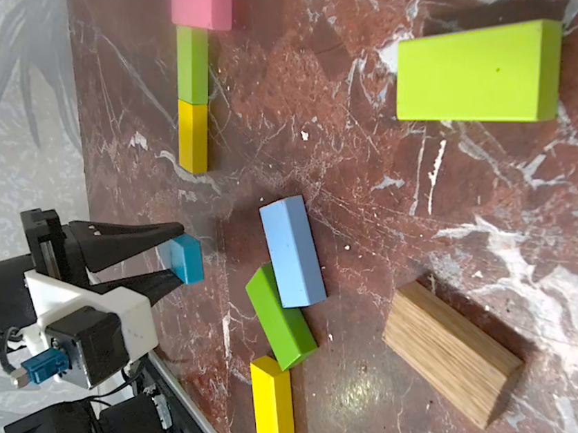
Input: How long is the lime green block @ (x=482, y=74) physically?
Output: 6.1 centimetres
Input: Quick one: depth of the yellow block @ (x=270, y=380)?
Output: 32.1 centimetres
